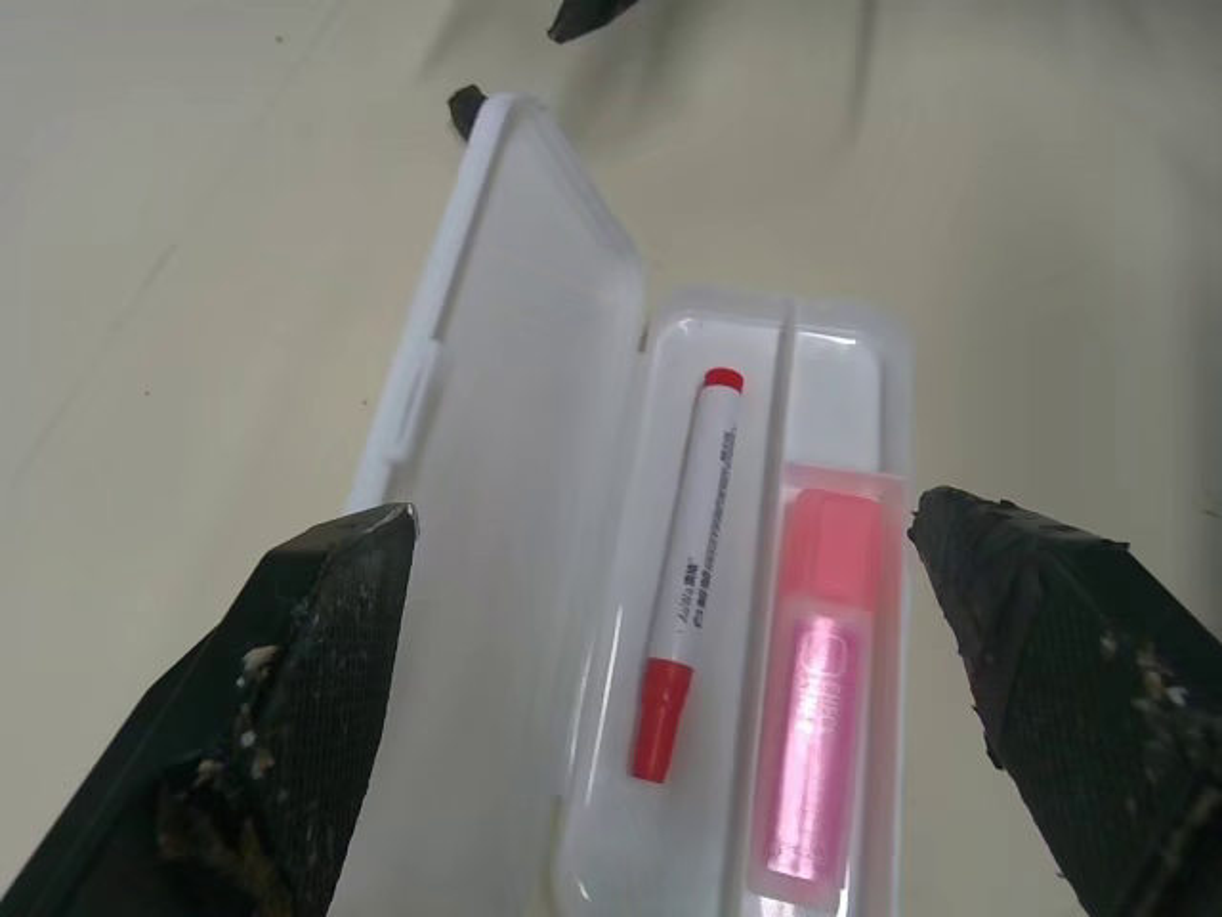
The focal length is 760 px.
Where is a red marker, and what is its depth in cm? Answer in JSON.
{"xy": [680, 602], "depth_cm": 20.9}
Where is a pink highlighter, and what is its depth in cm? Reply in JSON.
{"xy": [812, 734], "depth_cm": 19.1}
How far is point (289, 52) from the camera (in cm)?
34.8
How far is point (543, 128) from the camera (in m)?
0.176
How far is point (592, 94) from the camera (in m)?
0.309
